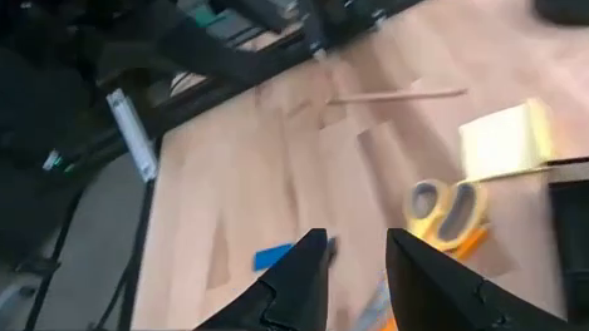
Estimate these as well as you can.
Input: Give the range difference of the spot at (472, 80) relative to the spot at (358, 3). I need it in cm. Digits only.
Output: -16.2
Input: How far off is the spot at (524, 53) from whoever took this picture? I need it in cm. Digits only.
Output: 44.6
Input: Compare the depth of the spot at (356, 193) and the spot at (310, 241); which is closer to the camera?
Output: spot at (310, 241)
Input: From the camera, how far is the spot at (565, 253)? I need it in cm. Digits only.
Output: 29.3
